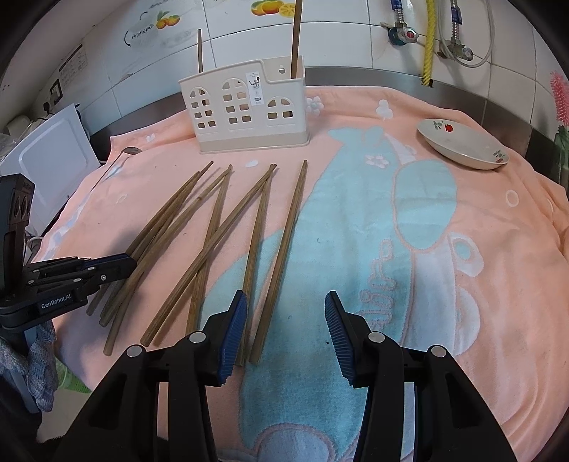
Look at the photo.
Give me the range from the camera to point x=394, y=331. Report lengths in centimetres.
12 centimetres or so.
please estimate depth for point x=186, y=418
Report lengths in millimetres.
Approximately 38 millimetres.
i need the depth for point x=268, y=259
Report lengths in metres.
0.17 metres or so.
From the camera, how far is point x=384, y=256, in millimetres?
Approximately 161 millimetres.
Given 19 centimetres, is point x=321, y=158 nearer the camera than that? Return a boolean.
false
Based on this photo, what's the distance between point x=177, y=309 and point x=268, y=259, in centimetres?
Just about 8 centimetres.
